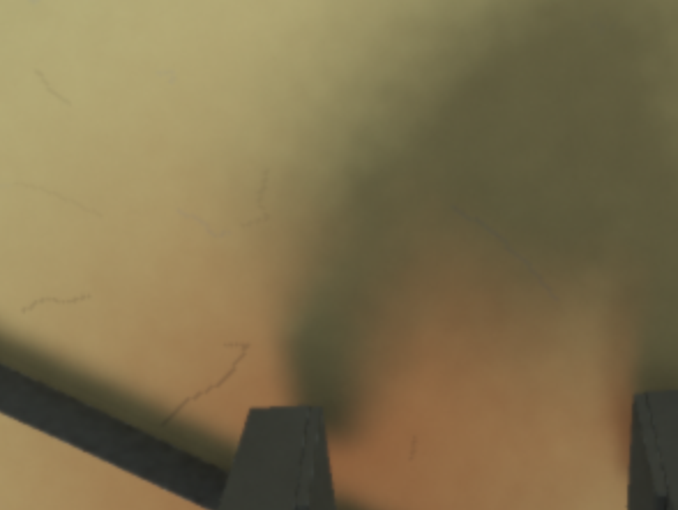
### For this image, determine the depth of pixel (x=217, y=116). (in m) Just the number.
0.131

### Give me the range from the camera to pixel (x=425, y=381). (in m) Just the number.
0.149

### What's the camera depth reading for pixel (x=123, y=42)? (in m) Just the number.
0.127

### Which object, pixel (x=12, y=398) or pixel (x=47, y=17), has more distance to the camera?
pixel (x=12, y=398)

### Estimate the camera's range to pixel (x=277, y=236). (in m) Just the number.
0.139

